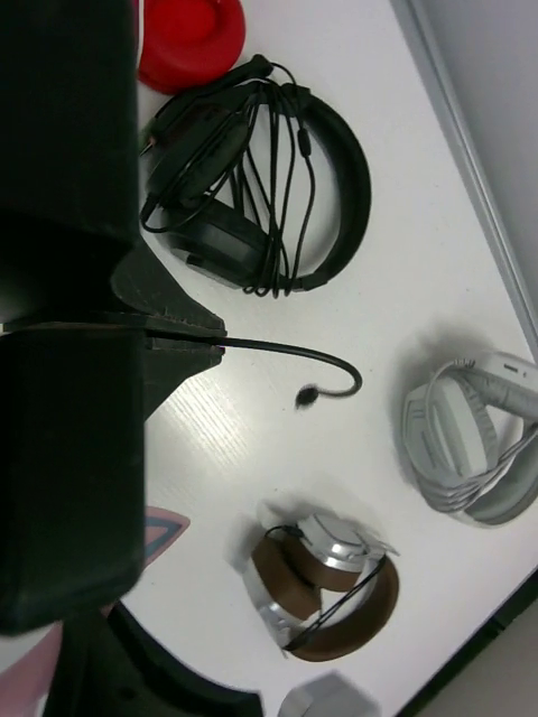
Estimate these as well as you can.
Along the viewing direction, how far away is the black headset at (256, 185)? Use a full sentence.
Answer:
The black headset at (256, 185) has a depth from the camera of 14.9 inches.
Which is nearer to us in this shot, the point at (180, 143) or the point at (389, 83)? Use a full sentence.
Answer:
Measured from the camera, the closer of the point at (180, 143) and the point at (389, 83) is the point at (180, 143).
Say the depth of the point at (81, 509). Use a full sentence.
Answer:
By my estimate, the point at (81, 509) is 1.2 inches from the camera.
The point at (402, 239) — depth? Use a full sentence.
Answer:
In this image, the depth of the point at (402, 239) is roughly 17.6 inches.
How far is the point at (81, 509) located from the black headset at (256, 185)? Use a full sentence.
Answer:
As the crow flies, the point at (81, 509) to the black headset at (256, 185) is 15.2 inches.
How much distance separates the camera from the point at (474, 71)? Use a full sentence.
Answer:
The distance between the camera and the point at (474, 71) comes out to 17.5 inches.
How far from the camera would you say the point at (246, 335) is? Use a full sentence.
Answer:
The distance between the lens and the point at (246, 335) is 15.9 inches.
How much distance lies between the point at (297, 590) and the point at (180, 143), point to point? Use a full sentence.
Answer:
Measured point to point, the point at (297, 590) and the point at (180, 143) are 14.6 inches apart.
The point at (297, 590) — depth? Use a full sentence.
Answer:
In this image, the depth of the point at (297, 590) is roughly 15.3 inches.
